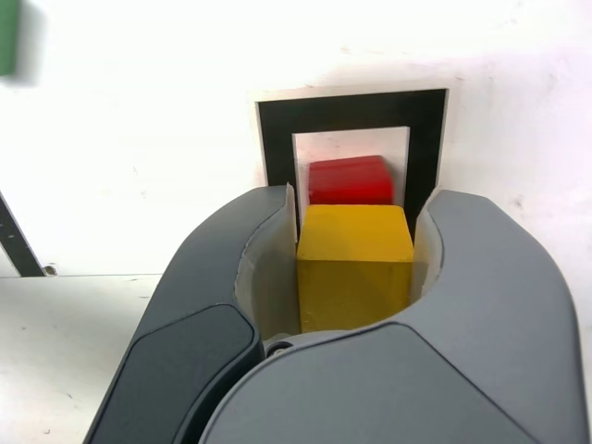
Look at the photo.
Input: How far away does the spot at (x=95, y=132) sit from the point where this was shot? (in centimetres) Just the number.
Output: 20.2
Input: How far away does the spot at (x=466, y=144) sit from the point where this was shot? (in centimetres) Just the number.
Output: 19.4
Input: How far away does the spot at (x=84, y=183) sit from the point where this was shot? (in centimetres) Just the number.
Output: 21.9
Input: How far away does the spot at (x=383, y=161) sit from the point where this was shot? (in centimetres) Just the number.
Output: 19.2
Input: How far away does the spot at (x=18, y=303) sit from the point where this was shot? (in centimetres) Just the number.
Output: 27.3
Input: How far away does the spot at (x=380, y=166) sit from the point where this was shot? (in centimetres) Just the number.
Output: 18.6
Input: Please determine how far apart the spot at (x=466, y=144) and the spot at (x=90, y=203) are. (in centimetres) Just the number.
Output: 22.6
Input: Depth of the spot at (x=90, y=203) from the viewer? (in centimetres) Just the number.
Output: 22.5
